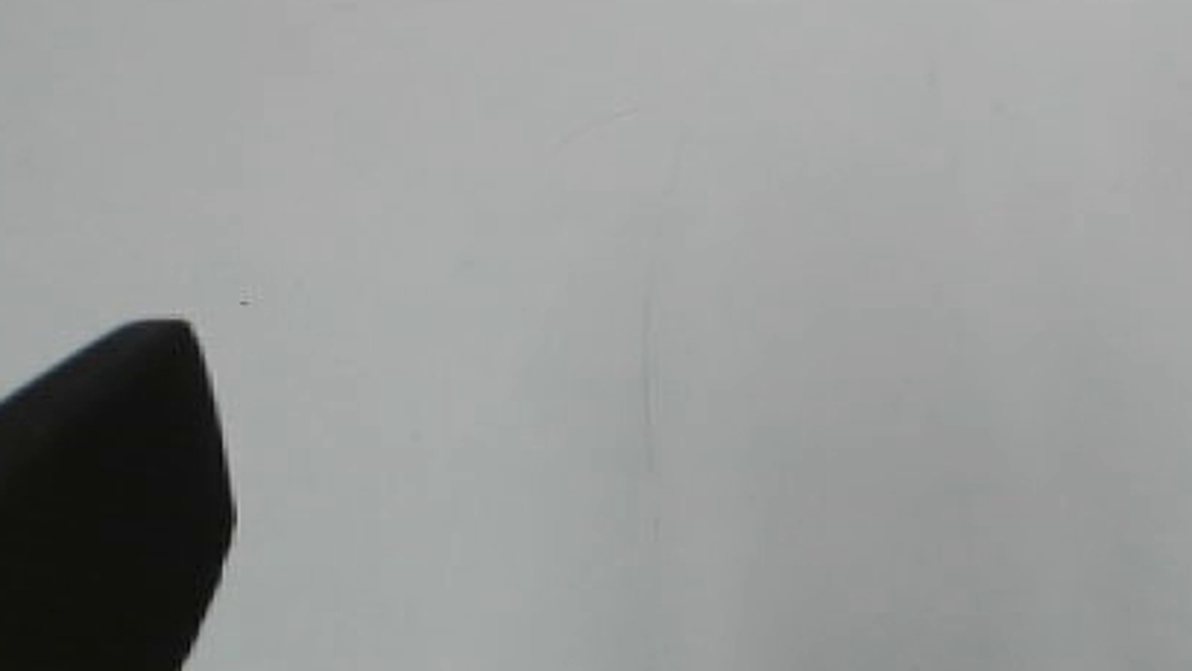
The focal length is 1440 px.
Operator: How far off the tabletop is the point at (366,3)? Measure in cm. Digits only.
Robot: 0
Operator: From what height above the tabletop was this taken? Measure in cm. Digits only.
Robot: 35
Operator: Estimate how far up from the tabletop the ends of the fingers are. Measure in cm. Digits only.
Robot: 24
